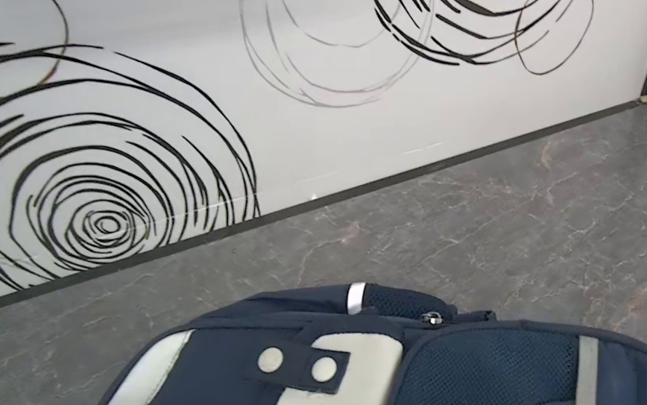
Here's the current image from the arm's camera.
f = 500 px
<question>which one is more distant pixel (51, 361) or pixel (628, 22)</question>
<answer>pixel (628, 22)</answer>
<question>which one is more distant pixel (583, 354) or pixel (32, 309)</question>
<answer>pixel (32, 309)</answer>
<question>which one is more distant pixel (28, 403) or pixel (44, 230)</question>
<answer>pixel (44, 230)</answer>
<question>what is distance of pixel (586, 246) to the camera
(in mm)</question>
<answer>approx. 485 mm</answer>
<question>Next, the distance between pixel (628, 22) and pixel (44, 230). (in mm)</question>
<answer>approx. 740 mm</answer>
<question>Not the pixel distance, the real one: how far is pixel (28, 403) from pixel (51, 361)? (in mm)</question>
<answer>approx. 37 mm</answer>
